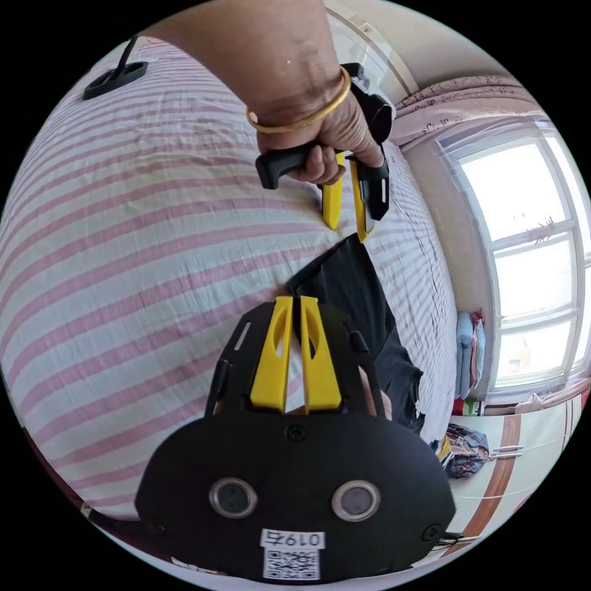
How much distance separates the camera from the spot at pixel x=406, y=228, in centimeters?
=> 48.8
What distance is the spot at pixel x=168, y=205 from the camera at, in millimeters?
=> 125
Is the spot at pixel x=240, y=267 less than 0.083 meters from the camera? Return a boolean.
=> False
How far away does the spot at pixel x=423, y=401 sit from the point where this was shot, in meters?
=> 0.409
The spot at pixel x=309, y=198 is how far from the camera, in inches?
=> 9.1
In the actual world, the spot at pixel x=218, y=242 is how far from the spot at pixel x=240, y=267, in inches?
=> 1.3
